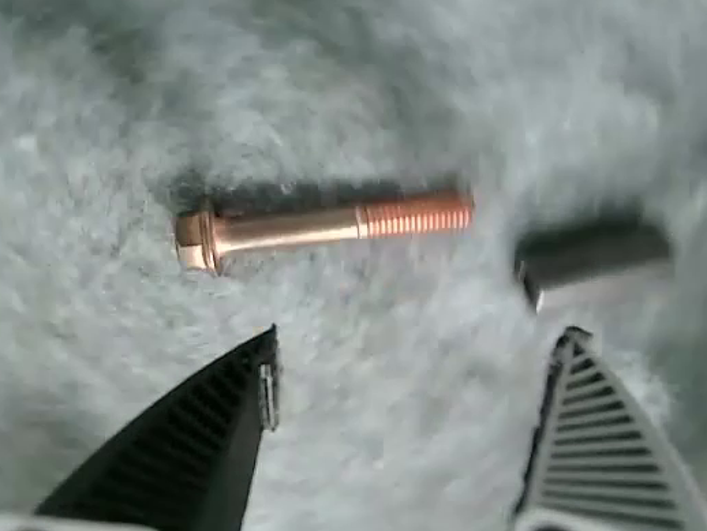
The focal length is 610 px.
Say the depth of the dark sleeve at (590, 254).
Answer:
Around 15.2cm.
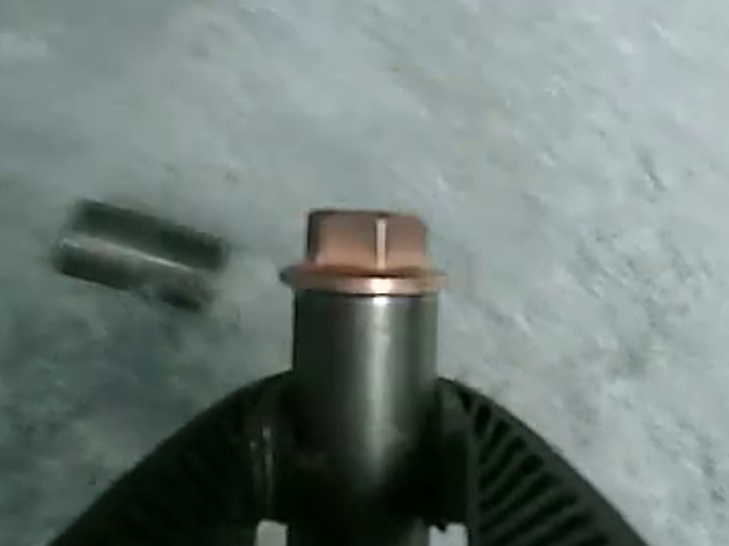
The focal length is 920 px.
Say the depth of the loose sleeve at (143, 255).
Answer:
Around 19.9cm.
